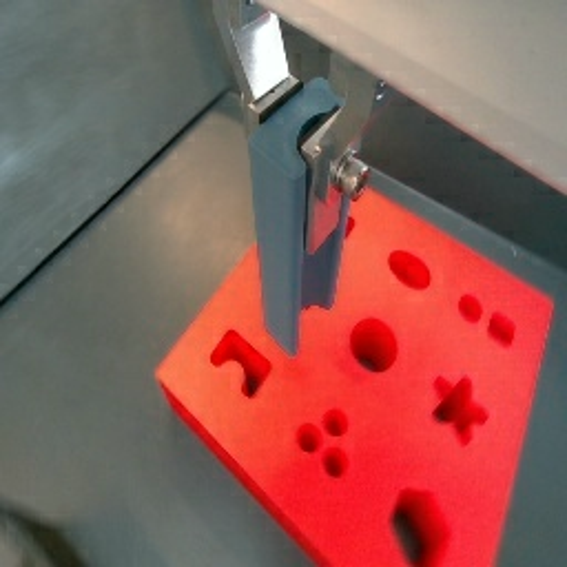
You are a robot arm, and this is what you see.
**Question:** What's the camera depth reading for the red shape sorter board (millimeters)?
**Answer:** roughly 233 millimetres

